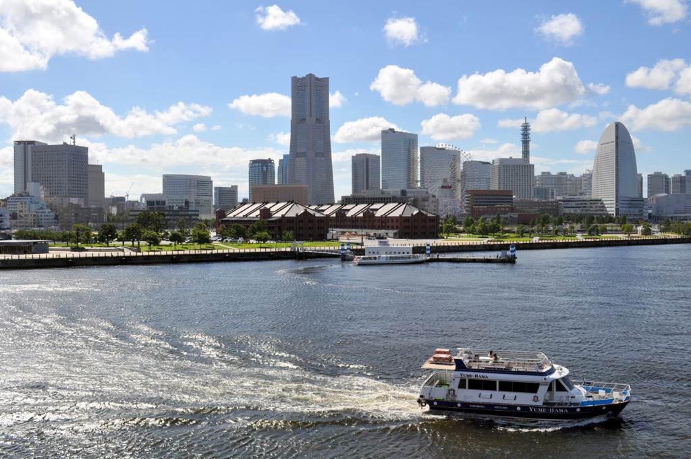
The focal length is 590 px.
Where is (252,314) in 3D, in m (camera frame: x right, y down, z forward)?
(-10.26, 9.30, 64.69)

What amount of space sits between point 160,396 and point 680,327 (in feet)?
163

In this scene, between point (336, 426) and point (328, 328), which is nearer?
point (336, 426)

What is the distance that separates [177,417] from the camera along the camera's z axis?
35.4 meters

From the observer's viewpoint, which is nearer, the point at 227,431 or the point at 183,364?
the point at 227,431

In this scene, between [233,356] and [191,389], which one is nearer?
[191,389]

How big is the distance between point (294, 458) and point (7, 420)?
17.9 metres

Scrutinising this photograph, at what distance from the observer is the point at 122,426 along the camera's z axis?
34312mm

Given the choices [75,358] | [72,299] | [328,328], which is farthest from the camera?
[72,299]

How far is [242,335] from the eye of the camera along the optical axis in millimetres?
54500

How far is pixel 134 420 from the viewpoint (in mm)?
35062

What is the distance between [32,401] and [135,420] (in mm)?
7910

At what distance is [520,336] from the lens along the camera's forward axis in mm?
53938

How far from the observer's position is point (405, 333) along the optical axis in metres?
54.8

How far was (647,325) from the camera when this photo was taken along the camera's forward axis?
59312 mm

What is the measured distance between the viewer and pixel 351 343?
51562 millimetres

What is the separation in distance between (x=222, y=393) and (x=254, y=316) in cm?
2416

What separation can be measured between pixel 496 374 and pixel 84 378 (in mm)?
28438

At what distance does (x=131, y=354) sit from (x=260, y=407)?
16246mm

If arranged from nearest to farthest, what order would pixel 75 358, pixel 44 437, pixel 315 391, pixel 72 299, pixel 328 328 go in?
pixel 44 437 → pixel 315 391 → pixel 75 358 → pixel 328 328 → pixel 72 299

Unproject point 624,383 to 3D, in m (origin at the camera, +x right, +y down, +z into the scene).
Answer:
(19.55, 10.80, 41.28)

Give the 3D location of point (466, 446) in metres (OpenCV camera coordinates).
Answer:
(6.72, 12.03, 32.69)

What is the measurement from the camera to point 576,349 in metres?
49.6
